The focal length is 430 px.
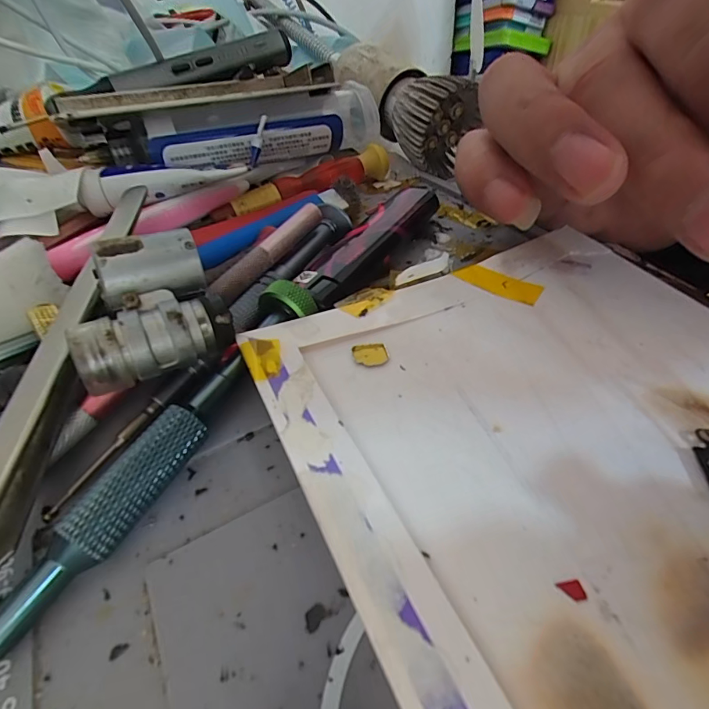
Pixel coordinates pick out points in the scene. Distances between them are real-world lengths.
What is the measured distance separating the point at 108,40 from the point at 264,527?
1.178ft

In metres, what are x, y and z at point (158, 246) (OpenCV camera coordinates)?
(-0.051, -0.028, 0.112)

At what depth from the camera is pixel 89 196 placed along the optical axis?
0.169 m

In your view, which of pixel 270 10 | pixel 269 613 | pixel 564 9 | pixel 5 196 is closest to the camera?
pixel 269 613

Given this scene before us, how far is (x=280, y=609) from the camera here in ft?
0.266

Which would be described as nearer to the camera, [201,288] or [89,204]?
[201,288]

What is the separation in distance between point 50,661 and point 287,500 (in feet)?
0.163

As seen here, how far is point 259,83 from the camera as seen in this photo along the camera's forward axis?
0.697 ft

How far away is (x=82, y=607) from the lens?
0.277ft

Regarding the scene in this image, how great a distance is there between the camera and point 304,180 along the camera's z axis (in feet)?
0.647

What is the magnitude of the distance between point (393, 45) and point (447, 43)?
0.123m

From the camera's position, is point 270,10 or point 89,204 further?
point 270,10

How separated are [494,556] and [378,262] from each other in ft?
0.333

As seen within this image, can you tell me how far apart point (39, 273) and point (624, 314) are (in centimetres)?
17.0

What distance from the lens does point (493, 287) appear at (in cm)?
13.7

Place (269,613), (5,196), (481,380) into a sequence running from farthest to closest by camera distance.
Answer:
1. (5,196)
2. (481,380)
3. (269,613)

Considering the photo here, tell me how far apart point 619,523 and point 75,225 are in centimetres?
20.4

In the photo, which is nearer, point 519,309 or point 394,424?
point 394,424

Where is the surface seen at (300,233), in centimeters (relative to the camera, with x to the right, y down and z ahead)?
(-1.9, -4.2, 15.1)

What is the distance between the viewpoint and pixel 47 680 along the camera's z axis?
0.249 feet

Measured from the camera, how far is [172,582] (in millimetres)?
86

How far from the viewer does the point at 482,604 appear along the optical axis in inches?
2.70

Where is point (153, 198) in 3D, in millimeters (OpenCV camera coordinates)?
(-81, -63, 174)
